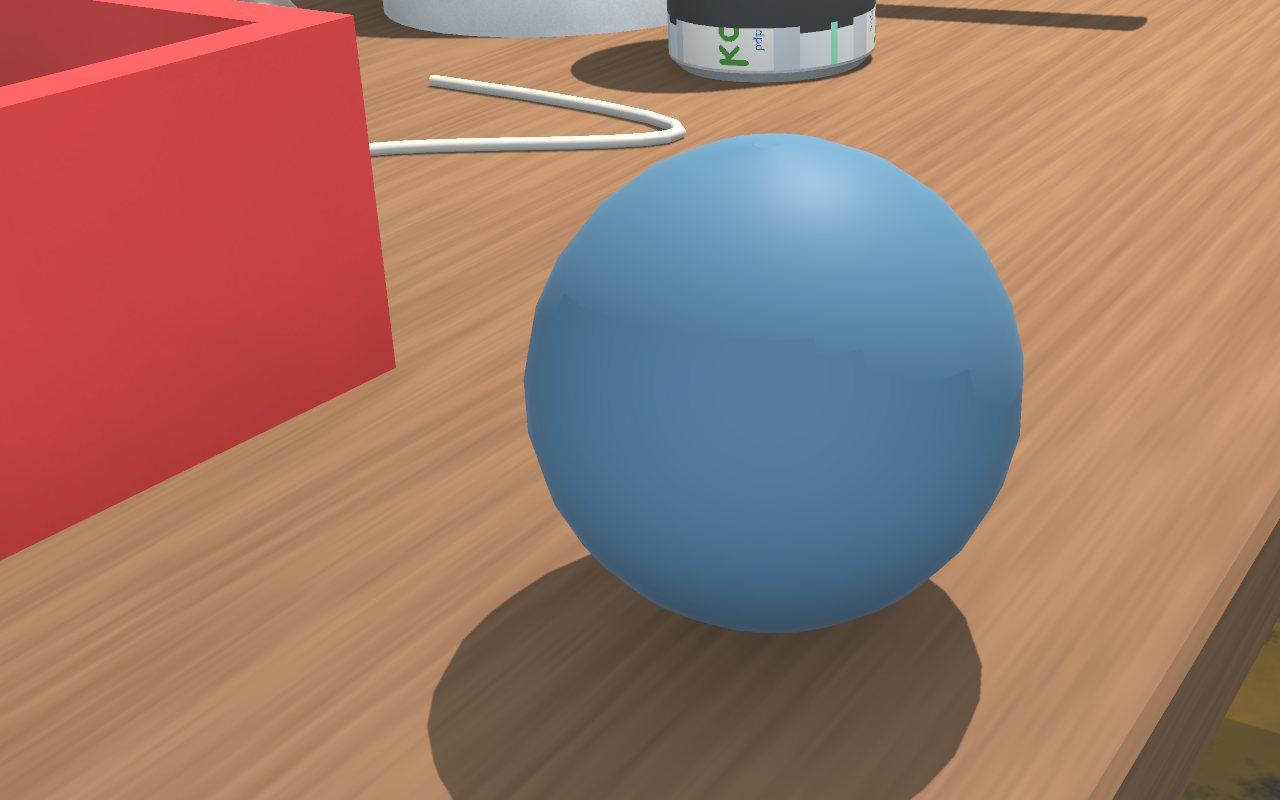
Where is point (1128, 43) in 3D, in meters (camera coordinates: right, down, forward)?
(0.176, -0.128, 0.583)

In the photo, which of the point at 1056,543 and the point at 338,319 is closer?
the point at 1056,543

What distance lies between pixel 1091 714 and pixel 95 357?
0.177m

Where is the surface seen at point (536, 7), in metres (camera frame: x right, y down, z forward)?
(-0.041, -0.154, 0.634)

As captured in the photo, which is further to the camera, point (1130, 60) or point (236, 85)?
point (1130, 60)

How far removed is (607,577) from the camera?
0.865 feet

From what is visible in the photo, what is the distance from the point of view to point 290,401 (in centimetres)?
32.4

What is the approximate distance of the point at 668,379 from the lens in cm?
20.8

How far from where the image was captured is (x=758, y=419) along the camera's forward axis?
20.5cm

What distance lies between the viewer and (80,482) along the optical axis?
0.944 feet

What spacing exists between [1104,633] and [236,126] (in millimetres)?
176

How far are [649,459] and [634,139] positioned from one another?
29.2 cm

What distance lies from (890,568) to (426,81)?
0.403 meters

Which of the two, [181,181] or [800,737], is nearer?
[800,737]

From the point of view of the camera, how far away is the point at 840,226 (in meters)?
0.211

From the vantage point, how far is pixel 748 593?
21.9 cm

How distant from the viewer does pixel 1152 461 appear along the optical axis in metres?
0.291
